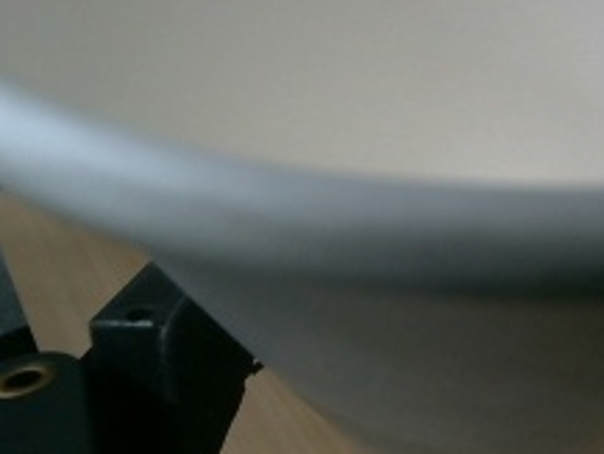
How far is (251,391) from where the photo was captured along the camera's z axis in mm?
309

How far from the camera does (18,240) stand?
0.458m

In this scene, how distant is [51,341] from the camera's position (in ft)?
1.246

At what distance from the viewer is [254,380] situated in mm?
312

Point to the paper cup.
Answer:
(418,165)

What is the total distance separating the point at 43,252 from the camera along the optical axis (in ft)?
1.447

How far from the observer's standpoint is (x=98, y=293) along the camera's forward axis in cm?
39.5
